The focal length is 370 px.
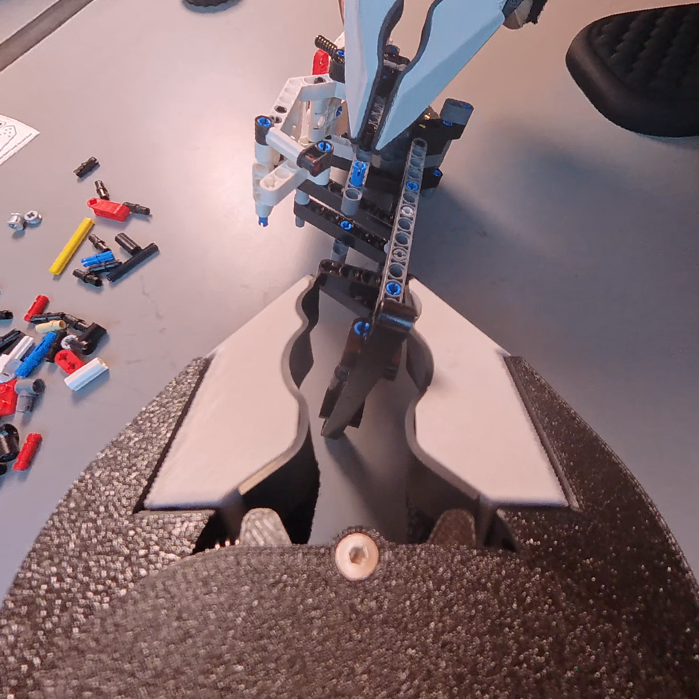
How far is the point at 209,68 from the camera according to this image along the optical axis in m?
0.288

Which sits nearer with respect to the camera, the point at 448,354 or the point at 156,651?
the point at 156,651

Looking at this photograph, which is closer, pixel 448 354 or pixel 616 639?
pixel 616 639

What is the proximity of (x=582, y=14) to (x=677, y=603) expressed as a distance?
1.440 feet

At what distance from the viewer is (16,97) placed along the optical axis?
284 mm

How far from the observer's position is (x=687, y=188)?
0.215 metres

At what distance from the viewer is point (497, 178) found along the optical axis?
227mm

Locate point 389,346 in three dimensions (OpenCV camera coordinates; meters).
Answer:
(0.012, -0.002, 0.106)

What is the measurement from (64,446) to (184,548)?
0.516 feet

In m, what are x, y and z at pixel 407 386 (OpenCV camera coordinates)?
(0.029, 0.017, 0.180)

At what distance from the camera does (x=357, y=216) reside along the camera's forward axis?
0.156m

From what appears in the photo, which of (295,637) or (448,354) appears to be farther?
(448,354)

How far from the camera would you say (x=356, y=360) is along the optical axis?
11.7 cm

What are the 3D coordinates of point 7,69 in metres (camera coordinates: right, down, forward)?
(-0.275, -0.228, 0.299)

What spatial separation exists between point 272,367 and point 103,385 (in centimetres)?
13.9

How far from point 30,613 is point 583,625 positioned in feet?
0.234

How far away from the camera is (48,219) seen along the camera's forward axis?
23.4cm

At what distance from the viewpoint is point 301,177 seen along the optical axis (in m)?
0.153

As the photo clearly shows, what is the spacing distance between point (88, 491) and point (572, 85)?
1.192ft

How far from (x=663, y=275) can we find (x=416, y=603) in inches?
9.06

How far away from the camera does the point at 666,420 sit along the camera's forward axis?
6.50 inches
